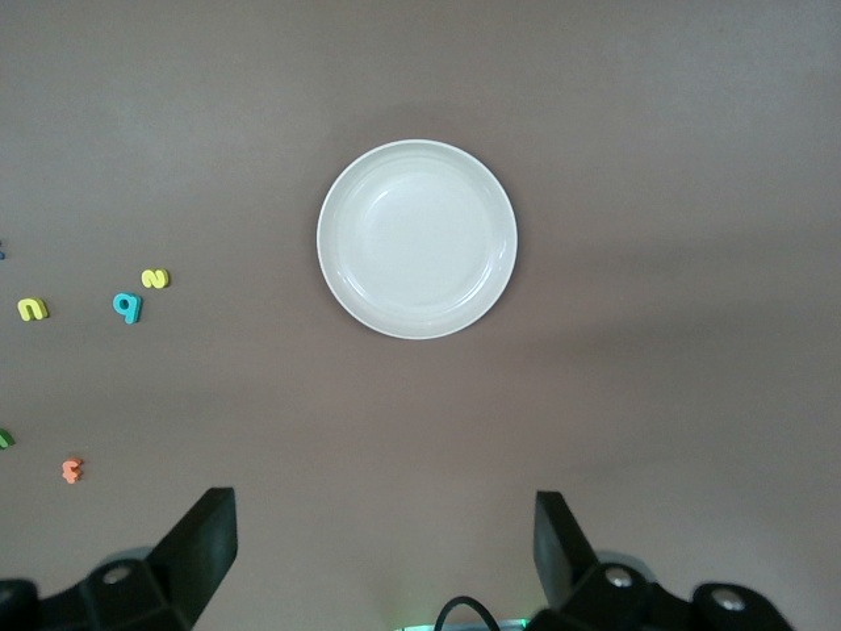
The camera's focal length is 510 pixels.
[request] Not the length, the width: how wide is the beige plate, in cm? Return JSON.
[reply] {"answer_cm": 20.1}
